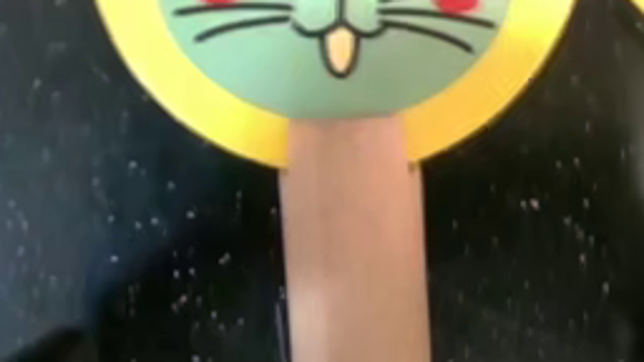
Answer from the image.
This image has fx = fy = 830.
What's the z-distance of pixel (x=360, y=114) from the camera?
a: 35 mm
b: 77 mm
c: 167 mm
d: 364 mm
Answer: b
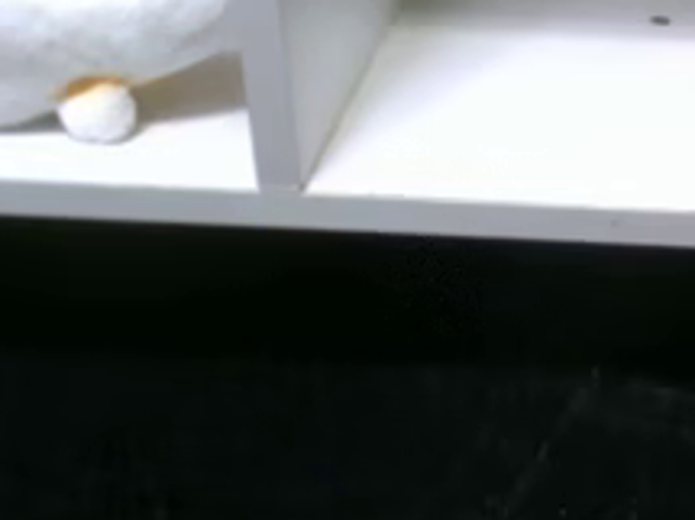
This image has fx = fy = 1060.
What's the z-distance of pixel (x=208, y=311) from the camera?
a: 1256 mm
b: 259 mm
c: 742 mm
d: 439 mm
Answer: d
